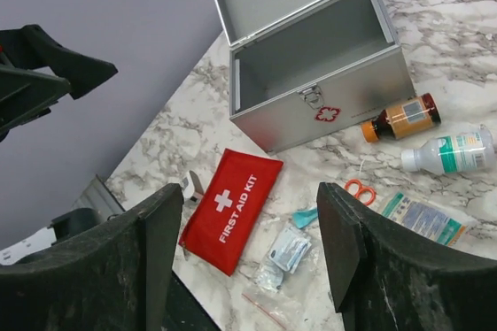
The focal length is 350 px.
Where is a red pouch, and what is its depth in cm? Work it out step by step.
Position in the image: (217, 231)
Edge pixels: (204, 259), (252, 155)
Size in pixels = sqrt((252 - 204)^2 + (259 - 155)^2) = 115 px
Physical size: about 18.2 cm
Depth = focal length * physical size / size in pixels = 350 * 18.2 / 115 = 55.4 cm
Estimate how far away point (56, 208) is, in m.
0.804
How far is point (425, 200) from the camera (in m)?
0.429
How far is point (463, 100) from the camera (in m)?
0.467
